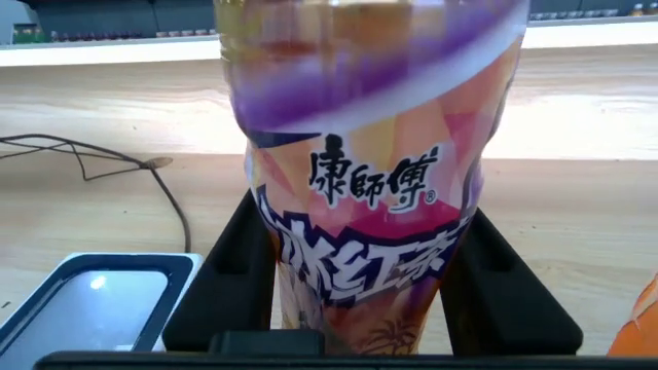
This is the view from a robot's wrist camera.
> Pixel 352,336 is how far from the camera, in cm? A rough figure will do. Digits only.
9
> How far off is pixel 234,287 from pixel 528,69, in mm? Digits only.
456
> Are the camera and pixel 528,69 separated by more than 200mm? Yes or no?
yes
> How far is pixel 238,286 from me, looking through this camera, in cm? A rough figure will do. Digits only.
8
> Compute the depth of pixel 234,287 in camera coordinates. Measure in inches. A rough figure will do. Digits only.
3
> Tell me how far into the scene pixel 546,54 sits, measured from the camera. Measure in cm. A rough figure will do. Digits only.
40
